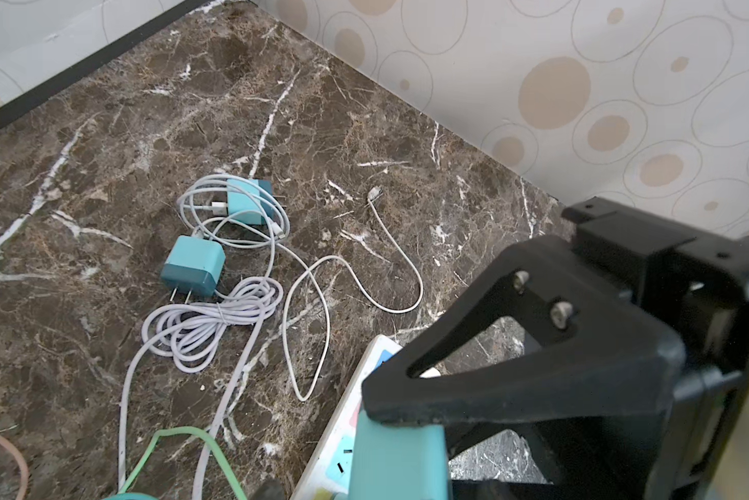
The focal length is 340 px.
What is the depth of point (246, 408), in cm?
30.4
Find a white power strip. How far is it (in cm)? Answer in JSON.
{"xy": [323, 481], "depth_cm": 27.6}
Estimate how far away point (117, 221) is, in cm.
33.1
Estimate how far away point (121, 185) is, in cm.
34.7
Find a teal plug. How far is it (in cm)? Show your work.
Pixel: (197, 257)
Endpoints: (185, 292), (201, 238)
Span in the image = sqrt((201 - 185)^2 + (292 - 238)^2) = 56 px
Actual span: about 4.9 cm
Distance = focal length * actual span / span in the image = 340 * 4.9 / 56 = 29.8 cm
